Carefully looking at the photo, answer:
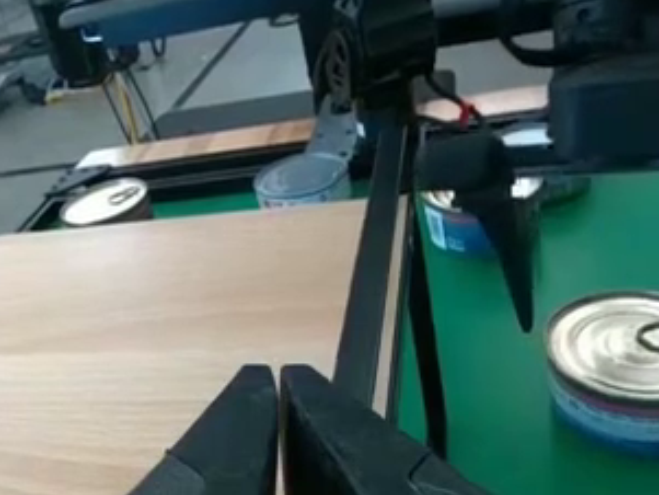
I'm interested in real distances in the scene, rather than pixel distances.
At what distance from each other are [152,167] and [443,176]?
469 millimetres

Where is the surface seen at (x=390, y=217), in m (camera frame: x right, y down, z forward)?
(0.019, -0.010, 0.245)

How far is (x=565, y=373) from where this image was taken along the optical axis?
1.220ft

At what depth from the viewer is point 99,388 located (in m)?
0.24

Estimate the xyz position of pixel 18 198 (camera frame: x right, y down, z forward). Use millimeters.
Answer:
(-1309, -210, 2831)

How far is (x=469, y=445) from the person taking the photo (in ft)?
1.27

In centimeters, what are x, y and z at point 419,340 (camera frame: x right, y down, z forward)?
(4.3, 4.7, 36.6)

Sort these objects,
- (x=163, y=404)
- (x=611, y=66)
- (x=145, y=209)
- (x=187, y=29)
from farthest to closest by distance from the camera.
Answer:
(x=187, y=29) > (x=145, y=209) > (x=611, y=66) > (x=163, y=404)

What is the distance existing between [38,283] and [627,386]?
28.0 centimetres

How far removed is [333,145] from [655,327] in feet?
1.19

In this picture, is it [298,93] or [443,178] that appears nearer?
[443,178]

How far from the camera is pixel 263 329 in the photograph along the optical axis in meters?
0.26

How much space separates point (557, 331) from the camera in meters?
0.40

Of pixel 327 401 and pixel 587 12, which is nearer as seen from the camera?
pixel 327 401

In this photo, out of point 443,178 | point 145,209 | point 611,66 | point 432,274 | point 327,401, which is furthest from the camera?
point 145,209

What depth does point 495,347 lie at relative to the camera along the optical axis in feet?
1.47

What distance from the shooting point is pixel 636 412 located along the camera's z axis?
35.5 centimetres

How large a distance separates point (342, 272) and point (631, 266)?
0.953ft

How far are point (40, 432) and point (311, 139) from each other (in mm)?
520

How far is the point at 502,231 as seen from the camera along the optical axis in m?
0.38

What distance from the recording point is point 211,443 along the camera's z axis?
0.07 m

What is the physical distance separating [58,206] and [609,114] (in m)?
0.57
